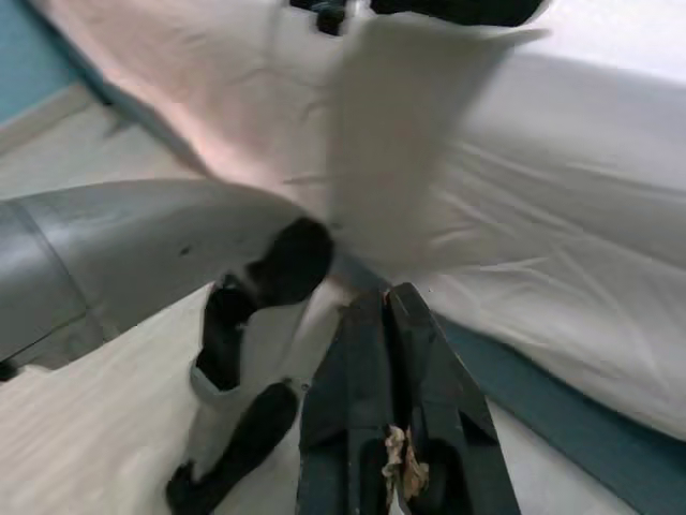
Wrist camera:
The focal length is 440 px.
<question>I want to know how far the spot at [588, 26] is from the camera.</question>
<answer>0.201 m</answer>
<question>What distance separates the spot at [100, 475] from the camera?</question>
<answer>0.659 m</answer>
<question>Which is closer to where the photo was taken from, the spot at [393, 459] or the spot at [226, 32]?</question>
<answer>the spot at [393, 459]</answer>
